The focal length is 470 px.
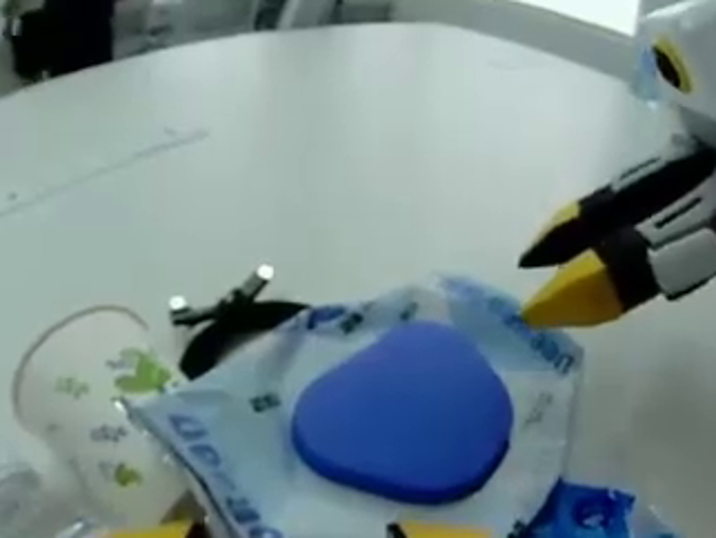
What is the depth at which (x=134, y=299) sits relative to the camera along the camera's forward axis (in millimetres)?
265

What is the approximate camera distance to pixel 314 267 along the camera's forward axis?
0.306 m

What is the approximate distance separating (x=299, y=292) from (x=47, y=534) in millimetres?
201

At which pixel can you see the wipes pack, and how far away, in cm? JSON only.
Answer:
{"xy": [341, 472], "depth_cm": 14.2}

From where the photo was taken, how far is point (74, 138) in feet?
1.598

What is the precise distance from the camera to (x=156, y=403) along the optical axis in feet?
0.396

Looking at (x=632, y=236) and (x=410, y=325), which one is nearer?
(x=632, y=236)

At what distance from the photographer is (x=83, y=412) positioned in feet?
0.441

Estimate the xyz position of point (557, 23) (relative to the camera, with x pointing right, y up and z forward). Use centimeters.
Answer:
(98.4, 119.2, 191.3)

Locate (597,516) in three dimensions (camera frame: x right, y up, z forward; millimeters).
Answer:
(111, -105, 170)

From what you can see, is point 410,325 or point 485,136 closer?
point 410,325

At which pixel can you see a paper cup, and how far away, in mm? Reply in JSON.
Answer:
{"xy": [85, 394], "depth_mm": 137}

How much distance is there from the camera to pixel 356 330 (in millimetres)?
222

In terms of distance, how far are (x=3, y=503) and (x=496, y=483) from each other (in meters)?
0.182

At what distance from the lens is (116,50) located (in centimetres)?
221.1

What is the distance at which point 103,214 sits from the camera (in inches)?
13.54

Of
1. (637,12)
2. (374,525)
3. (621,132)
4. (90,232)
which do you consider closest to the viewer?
(374,525)

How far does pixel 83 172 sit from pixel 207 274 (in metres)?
0.238

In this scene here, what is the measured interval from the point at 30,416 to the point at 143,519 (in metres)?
0.063
